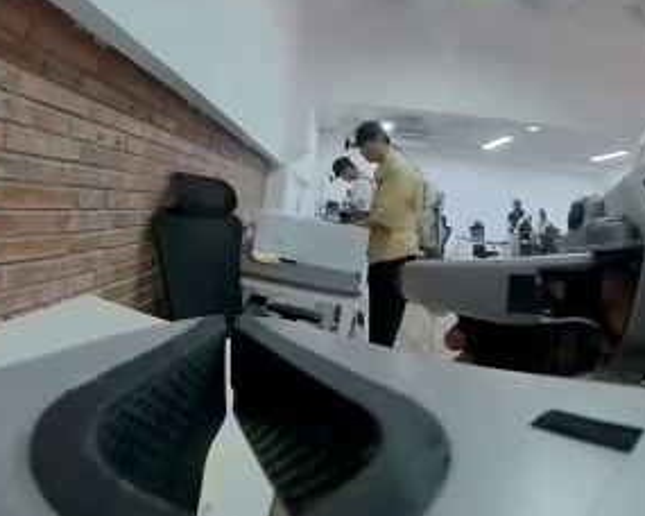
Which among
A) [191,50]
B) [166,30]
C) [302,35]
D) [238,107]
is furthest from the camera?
[302,35]

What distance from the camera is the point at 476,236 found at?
233.88 inches

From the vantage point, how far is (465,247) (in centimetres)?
602.5

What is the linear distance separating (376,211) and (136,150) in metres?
1.486

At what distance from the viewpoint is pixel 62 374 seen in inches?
2.77

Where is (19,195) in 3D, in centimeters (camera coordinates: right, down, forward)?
(-60.8, -9.2, 51.7)

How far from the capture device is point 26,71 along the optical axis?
0.431 metres

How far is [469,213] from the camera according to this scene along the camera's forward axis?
19.304ft

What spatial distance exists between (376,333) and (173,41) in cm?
200.9

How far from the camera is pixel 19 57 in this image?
402mm

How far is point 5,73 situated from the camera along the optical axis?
38.5cm

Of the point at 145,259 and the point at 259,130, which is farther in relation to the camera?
the point at 259,130

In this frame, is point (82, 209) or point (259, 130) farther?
point (259, 130)

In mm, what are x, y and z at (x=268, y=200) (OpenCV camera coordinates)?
(-552, -588, 3528)

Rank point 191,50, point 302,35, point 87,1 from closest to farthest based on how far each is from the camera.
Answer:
point 87,1 → point 191,50 → point 302,35

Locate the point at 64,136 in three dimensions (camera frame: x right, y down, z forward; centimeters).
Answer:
(-58.4, -25.3, 60.0)

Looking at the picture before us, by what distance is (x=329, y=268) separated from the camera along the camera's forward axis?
78.65 inches

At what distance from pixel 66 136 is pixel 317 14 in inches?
141.64

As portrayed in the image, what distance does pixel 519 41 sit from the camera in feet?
10.684

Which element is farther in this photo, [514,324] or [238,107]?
[238,107]

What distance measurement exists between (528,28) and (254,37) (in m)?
3.463

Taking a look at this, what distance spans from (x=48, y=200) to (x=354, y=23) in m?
3.717

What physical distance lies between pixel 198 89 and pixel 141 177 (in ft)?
1.186
